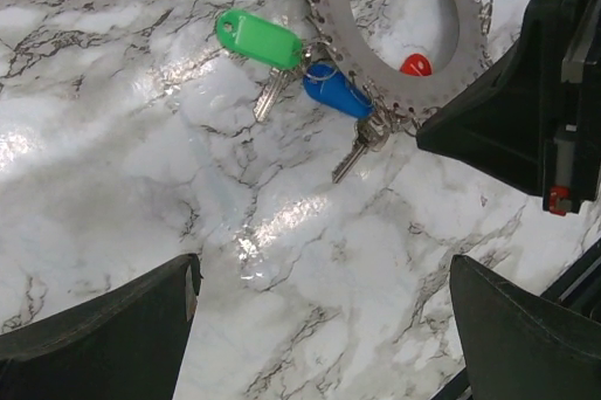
Of the gripper's right or left sides in the wrist camera view, which one lacks the green-tagged key located at (249, 35)?
right
If the picture were reflected across its vertical centre line, is the red-headed key located at (415, 64) then to the left or right of the green-tagged key located at (249, 35)?
left
